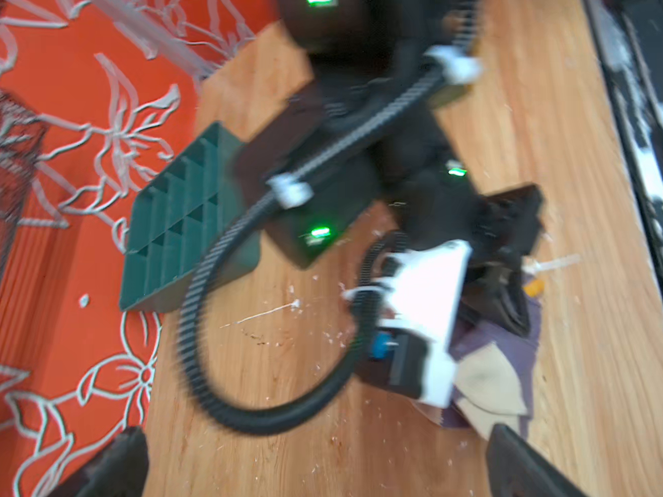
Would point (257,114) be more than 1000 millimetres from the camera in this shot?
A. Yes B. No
B

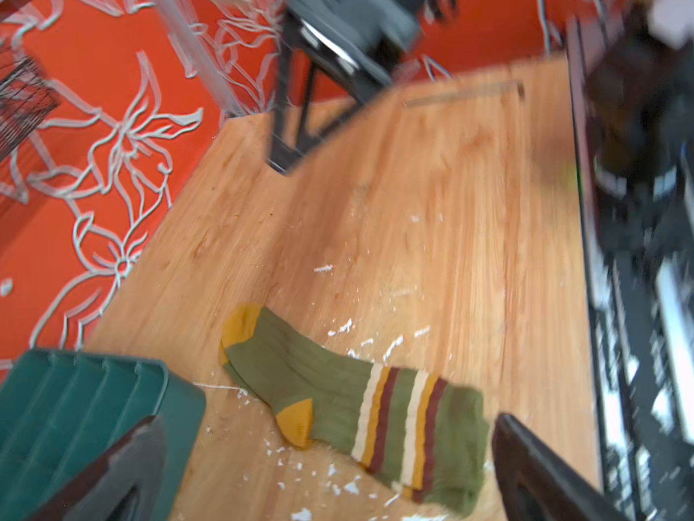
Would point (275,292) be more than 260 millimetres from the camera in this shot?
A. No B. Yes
B

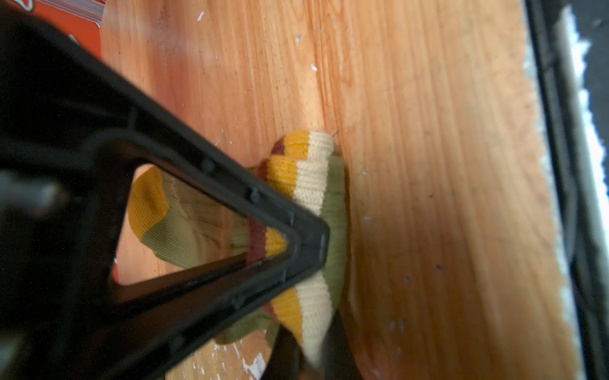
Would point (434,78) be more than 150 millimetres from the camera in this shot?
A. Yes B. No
B

